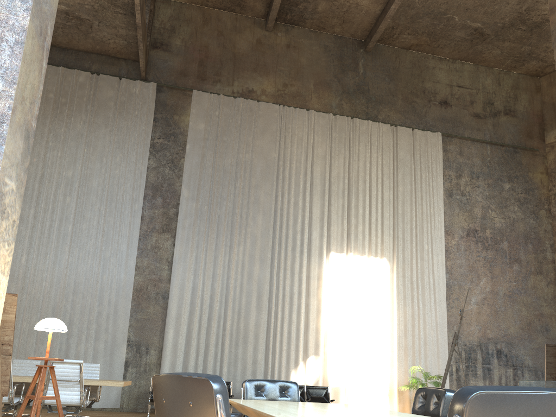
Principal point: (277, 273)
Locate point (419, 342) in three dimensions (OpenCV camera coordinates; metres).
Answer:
(3.91, 1.92, 13.21)

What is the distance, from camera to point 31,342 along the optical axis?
11.0 meters

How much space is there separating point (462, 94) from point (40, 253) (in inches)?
534

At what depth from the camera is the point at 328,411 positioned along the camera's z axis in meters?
3.04

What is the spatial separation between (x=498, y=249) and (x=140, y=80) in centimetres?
1159

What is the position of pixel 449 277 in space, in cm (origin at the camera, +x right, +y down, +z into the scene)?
(505, 14, 1406)

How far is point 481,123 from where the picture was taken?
50.9 ft

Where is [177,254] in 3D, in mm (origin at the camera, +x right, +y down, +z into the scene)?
(-2566, -478, 12224)

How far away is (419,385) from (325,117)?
26.2 feet

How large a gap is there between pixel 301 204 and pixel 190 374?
1139 centimetres

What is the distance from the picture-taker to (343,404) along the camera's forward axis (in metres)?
4.20

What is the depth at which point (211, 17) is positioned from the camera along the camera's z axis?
1409cm

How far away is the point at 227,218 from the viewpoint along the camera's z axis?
12790 mm

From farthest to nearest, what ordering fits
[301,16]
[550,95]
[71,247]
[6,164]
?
1. [550,95]
2. [301,16]
3. [71,247]
4. [6,164]

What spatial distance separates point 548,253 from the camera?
15035mm

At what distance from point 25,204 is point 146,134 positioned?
3.52m

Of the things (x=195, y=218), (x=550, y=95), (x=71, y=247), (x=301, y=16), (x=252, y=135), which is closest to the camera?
(x=71, y=247)

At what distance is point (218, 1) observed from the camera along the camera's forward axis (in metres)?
13.9

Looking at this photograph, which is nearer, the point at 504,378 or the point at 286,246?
the point at 286,246

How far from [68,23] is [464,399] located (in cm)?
1377

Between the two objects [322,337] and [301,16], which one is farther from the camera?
[301,16]

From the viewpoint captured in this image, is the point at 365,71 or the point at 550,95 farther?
the point at 550,95

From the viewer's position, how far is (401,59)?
15.3 metres
